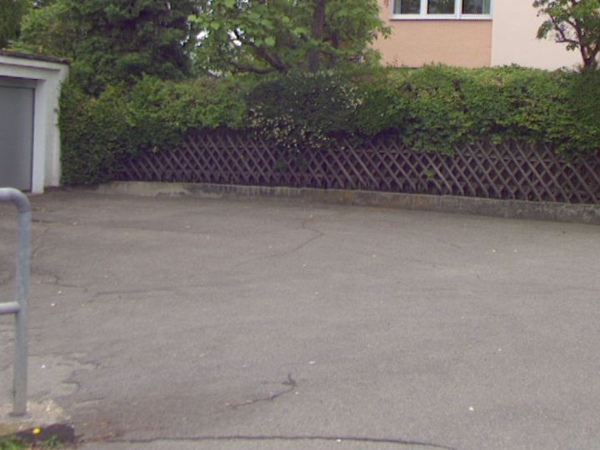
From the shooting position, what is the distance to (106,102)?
608 inches

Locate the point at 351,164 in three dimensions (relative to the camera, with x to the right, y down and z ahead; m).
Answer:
(0.86, -1.00, 14.14)

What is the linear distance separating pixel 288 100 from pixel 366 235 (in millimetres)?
4047

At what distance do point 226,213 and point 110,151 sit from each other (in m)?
4.01

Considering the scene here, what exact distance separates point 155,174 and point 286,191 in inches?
107

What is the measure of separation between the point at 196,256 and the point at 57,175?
7215 millimetres

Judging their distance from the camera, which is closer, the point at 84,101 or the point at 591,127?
the point at 591,127

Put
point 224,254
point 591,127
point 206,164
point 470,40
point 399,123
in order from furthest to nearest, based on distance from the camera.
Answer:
point 470,40 → point 206,164 → point 399,123 → point 591,127 → point 224,254

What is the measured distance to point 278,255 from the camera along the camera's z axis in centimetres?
973

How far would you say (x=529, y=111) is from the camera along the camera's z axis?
12.5 meters

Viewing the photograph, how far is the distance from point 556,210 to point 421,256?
3689 millimetres

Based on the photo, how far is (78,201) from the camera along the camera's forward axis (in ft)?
47.0

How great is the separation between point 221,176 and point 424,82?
13.8 ft

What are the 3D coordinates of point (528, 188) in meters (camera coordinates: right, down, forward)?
(3.43, -0.56, 12.83)

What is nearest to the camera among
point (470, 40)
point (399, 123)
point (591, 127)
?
point (591, 127)

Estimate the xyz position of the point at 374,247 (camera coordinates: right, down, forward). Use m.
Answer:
(0.90, 0.25, 10.29)

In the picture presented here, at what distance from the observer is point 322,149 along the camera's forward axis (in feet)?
46.8

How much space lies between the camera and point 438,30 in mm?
23969

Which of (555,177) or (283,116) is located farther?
(283,116)

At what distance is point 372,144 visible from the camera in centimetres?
1392

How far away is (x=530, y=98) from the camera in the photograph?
12.5m

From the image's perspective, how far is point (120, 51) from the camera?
1569 cm

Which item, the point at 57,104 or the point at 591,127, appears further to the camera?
the point at 57,104
